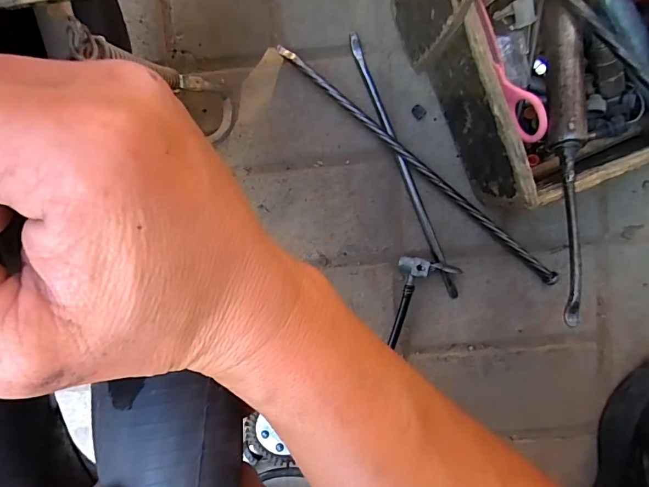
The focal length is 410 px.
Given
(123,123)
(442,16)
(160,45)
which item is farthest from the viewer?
(160,45)

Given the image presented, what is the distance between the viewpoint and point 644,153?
0.958 ft

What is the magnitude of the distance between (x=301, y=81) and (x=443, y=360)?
30.9cm

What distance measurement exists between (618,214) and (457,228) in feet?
0.51

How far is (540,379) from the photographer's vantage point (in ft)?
1.37

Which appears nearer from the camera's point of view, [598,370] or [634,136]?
[634,136]

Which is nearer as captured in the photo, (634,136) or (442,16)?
(442,16)

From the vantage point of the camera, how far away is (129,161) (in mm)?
84

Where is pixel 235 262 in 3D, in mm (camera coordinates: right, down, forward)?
(-26, 5, 116)

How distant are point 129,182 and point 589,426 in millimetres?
503

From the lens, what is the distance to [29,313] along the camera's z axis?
86 mm

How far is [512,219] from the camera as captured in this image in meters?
0.40

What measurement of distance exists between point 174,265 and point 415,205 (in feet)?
1.05

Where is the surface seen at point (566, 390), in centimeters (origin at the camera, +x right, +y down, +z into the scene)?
(24.9, 15.1, 41.8)

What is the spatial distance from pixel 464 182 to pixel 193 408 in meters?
0.33

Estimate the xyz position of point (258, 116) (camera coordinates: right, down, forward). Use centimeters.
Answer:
(-6.3, -12.1, 38.9)

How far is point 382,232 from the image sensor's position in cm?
40.0

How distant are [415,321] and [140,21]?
0.39 meters

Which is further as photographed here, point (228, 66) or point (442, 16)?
point (228, 66)

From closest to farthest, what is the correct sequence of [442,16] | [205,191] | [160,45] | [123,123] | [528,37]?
[123,123] → [205,191] → [442,16] → [528,37] → [160,45]

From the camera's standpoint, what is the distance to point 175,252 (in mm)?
97

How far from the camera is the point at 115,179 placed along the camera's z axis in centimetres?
8.2

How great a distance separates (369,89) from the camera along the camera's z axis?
381mm
